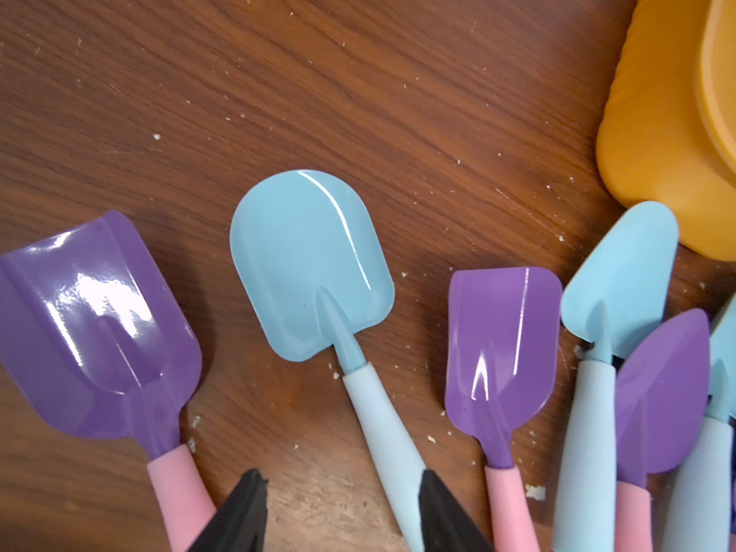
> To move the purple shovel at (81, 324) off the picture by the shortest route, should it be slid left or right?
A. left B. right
A. left
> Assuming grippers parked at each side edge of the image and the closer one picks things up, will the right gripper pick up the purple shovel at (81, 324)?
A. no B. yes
A. no
